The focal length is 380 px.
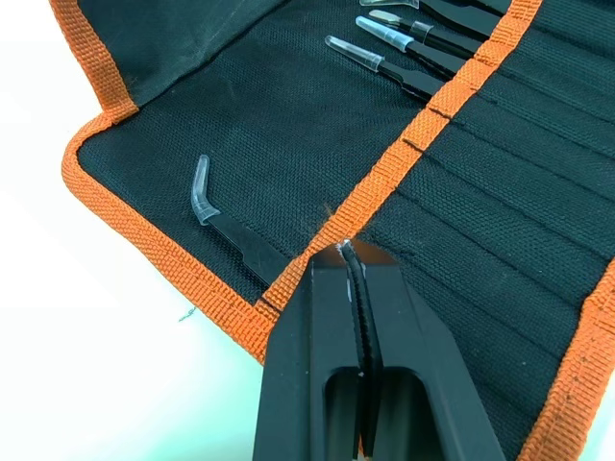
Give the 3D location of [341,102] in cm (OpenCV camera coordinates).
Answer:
(1.2, -4.5, 13.5)

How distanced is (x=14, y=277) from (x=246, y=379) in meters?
0.085

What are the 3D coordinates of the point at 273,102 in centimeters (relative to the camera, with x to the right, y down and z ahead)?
(-1.3, -4.6, 13.7)

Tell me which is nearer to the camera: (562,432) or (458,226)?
(562,432)

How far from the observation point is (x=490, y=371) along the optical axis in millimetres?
89

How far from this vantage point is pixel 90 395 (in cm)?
10.5

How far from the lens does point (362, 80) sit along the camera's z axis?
138 mm

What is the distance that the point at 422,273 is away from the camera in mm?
102

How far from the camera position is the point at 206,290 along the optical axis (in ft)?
0.352

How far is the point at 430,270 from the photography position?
0.102 meters

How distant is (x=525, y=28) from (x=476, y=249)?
0.095 meters

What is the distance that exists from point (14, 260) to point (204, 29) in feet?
0.354

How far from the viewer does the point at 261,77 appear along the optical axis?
5.62 inches

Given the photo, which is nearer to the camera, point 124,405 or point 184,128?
point 124,405

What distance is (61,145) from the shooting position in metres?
0.137

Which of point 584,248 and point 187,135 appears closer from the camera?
point 584,248

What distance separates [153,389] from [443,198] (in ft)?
0.329

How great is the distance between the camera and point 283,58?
0.146 meters

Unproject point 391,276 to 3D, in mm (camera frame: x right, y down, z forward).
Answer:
(17, 10, 75)

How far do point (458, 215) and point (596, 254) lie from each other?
37 mm

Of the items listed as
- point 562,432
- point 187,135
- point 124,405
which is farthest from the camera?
point 187,135

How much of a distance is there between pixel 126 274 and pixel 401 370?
3.69 inches

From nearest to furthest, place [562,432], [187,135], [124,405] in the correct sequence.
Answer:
1. [562,432]
2. [124,405]
3. [187,135]
